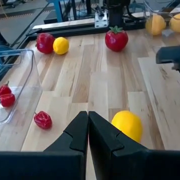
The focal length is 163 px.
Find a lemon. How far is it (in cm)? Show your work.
Location: (127, 124)
Opposite edges: (115, 114), (142, 131)
Apparent size = √((142 − 115)² + (131 − 114)²) = 32 px
Real size ≈ 4.8 cm
Depth = focal length × real size / apparent size = 163 × 4.8 / 32 = 24.4 cm
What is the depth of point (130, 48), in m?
0.505
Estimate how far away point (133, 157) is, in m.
0.043
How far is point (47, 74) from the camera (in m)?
0.473
